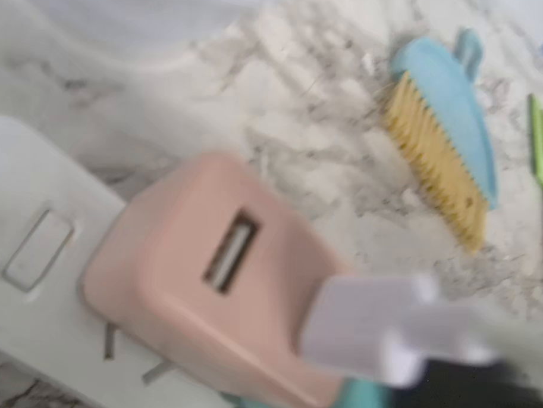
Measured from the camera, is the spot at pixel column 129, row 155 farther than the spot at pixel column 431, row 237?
no
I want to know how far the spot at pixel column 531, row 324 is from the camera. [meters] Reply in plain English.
Around 0.323 m.
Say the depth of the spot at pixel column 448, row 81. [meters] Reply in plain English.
0.297 m from the camera.
